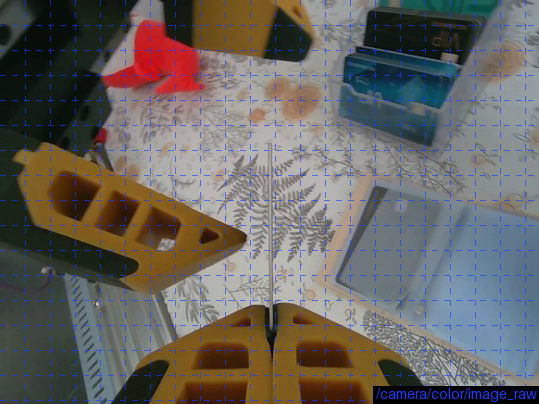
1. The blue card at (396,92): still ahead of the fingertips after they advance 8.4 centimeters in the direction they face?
Yes
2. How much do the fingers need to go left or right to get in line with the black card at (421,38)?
11.4 centimeters right
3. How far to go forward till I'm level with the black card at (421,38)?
Around 21.1 centimeters
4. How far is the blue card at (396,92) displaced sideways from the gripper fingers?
10.0 centimeters right
